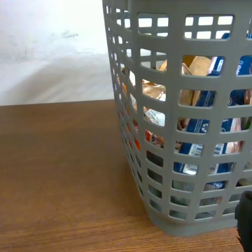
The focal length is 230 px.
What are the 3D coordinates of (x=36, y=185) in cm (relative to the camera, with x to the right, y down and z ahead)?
(-13.7, 9.0, 34.4)

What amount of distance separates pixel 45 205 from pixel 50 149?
0.136m

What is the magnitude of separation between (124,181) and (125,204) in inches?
1.74

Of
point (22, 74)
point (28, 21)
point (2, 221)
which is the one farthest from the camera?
point (22, 74)

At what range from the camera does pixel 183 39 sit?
0.137 meters

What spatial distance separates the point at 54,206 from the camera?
0.310m

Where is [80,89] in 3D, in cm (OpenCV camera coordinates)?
(-12.3, -9.8, 60.8)

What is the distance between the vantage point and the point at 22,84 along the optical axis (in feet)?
1.914

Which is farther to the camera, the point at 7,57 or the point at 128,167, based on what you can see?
the point at 7,57

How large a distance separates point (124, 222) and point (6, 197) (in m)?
0.175

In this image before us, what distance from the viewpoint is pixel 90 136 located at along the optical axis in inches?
18.38

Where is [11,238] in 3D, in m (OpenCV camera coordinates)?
(-0.137, 0.135, 0.266)

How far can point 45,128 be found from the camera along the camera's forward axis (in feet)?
1.619

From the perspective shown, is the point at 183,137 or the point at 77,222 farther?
the point at 77,222

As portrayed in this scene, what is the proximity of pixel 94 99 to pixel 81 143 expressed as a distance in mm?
214

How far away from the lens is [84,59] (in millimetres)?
572

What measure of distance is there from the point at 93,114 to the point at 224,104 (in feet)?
1.367

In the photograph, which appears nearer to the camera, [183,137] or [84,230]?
[183,137]

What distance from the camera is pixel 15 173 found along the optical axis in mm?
368

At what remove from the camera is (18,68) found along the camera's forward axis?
56.3 cm

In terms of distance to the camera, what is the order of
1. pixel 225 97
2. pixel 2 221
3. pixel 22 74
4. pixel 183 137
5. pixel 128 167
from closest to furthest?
pixel 225 97 < pixel 183 137 < pixel 2 221 < pixel 128 167 < pixel 22 74

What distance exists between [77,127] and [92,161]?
0.422 ft

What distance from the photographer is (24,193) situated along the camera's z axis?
329 millimetres
